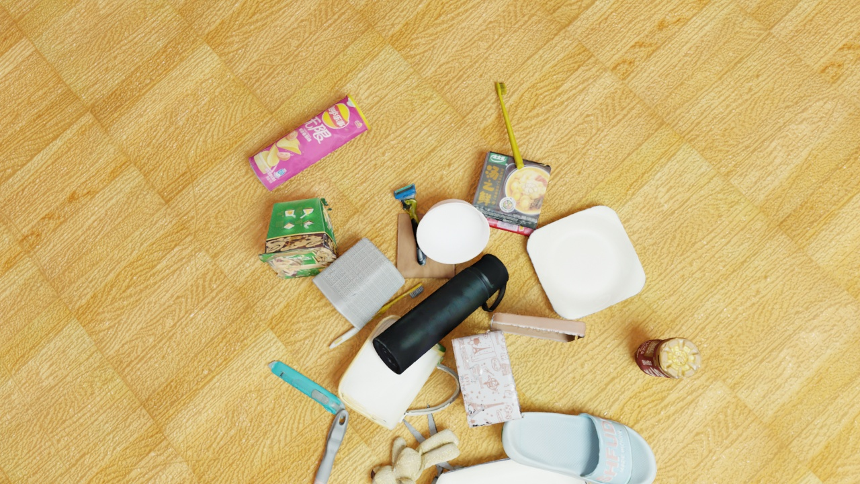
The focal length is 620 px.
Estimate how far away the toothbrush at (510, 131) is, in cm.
105.6
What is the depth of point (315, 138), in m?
1.044
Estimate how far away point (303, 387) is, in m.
1.028
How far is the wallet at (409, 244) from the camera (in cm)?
106.0
